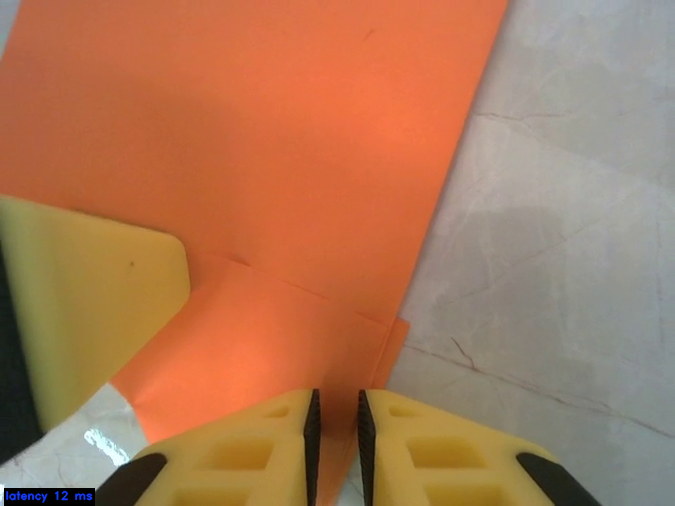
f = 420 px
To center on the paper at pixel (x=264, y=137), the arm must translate left.
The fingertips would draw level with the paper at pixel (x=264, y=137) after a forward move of 3.2 cm.
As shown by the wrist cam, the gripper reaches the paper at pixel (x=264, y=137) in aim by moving up.
